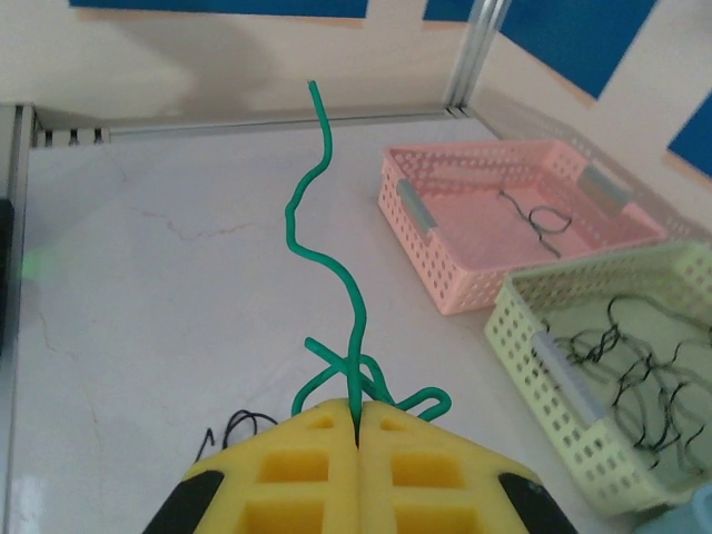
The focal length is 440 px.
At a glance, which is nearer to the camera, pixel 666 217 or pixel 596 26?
pixel 666 217

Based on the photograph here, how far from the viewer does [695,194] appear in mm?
540

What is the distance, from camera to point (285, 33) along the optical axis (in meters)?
0.67

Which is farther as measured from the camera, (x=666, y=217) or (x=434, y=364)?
(x=666, y=217)

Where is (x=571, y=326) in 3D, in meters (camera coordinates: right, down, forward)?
(0.243, 0.066, 0.486)

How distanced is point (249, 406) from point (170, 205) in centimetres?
27.4

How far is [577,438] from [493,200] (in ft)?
1.19

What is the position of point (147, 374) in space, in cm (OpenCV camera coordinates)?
(-17.6, 9.2, 37.1)

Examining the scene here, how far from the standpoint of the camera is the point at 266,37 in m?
0.66

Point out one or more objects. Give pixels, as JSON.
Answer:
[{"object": "green cable", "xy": [324, 261]}]

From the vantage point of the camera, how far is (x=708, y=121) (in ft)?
1.69

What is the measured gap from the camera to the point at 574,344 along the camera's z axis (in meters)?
0.47

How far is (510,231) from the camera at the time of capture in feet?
1.92

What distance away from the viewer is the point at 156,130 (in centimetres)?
64.2

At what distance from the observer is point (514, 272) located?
1.358ft

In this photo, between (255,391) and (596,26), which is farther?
(596,26)

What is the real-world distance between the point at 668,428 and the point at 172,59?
2.488ft

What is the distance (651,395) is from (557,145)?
1.161 ft
